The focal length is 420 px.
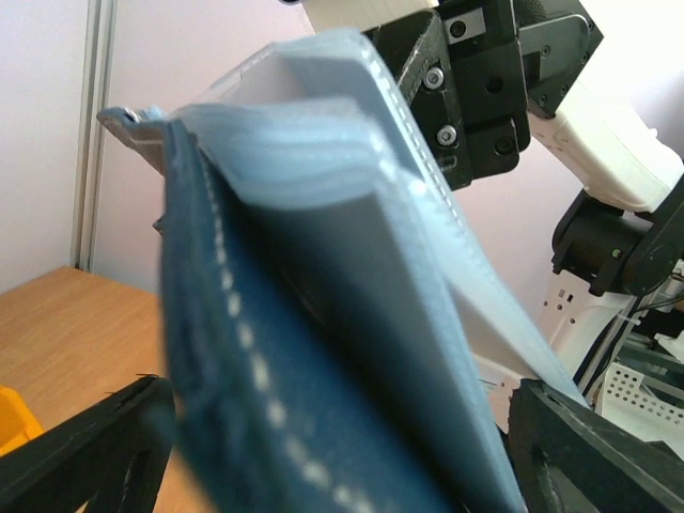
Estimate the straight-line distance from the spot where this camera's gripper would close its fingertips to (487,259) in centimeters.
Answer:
71.3

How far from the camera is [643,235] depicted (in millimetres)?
375

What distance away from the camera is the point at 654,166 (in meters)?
0.342

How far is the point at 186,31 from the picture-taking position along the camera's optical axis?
0.685 m

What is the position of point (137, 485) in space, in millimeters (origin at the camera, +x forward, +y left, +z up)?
(80, 39, -45)

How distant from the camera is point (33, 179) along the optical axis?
66.8 cm

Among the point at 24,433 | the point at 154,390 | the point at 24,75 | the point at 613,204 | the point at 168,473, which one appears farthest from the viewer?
the point at 24,75

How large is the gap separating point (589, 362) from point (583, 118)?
25.06 inches

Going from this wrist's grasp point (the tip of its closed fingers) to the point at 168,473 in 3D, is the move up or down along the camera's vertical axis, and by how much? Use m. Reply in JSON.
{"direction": "down", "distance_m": 0.216}

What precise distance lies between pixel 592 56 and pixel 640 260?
0.200 m

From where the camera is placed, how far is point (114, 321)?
69.2cm

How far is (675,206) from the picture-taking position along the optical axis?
0.356 metres

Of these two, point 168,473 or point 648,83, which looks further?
point 648,83

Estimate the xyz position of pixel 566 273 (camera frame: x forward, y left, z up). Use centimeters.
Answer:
(43.1, -23.7, -2.0)

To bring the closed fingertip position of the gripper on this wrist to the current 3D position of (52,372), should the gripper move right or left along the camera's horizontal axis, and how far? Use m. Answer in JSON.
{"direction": "left", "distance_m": 0.384}

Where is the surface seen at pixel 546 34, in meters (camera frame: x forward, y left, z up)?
(0.228, -0.115, 0.121)

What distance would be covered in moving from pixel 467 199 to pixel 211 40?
0.506m

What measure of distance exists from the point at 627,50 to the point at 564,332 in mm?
469

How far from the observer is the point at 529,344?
85 millimetres

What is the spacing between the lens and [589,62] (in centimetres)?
26.6

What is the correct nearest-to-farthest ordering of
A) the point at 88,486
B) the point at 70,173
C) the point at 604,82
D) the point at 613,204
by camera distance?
the point at 88,486 → the point at 604,82 → the point at 613,204 → the point at 70,173

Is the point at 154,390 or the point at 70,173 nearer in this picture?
the point at 154,390

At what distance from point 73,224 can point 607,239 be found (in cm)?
86.3

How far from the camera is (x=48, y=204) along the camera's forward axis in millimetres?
717

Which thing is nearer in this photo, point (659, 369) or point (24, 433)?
point (24, 433)

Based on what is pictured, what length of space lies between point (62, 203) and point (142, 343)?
12.26 inches

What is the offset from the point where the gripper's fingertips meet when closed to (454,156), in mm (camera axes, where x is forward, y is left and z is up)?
(57, -42, 69)
